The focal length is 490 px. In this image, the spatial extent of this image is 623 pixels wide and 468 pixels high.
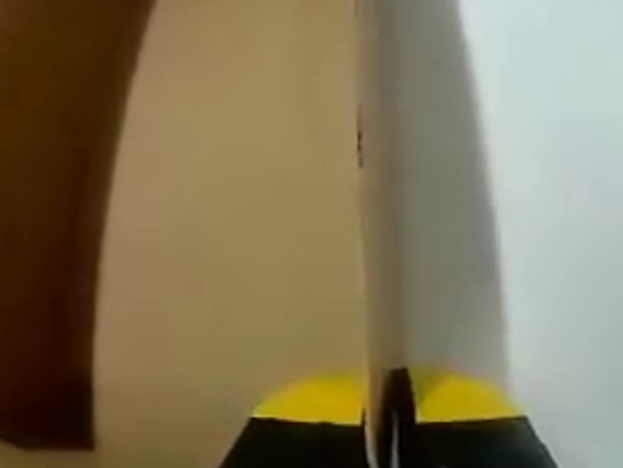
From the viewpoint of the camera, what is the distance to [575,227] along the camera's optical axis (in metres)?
0.15

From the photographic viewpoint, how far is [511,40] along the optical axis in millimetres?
172

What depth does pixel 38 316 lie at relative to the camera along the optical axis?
18.3 centimetres

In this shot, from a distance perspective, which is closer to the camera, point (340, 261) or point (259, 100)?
point (340, 261)

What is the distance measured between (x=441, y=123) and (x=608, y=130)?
0.06 meters

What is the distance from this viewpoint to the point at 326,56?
19.4 cm

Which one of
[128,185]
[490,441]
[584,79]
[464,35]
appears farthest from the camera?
[128,185]

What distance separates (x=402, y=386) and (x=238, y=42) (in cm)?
17.0

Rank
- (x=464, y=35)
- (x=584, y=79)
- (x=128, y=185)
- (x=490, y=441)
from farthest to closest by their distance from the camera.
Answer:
1. (x=128, y=185)
2. (x=464, y=35)
3. (x=584, y=79)
4. (x=490, y=441)

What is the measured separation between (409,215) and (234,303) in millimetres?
71

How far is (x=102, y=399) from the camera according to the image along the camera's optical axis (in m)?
0.18

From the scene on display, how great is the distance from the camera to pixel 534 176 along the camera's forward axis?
0.16 m

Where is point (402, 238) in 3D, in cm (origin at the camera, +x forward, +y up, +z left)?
(16.7, -0.2, -3.1)

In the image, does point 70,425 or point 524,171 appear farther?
point 70,425

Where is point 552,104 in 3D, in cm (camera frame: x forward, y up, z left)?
(16.0, 4.6, -8.9)

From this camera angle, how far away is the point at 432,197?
6.59 inches

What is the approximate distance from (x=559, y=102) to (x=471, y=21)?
0.05 m

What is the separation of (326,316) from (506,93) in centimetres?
10.6

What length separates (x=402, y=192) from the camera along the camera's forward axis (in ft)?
0.56

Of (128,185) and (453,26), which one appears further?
(128,185)

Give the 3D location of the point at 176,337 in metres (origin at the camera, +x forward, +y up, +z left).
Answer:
(0.180, -0.041, 0.052)

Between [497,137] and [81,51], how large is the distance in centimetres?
19.3

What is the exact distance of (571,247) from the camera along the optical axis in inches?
5.78
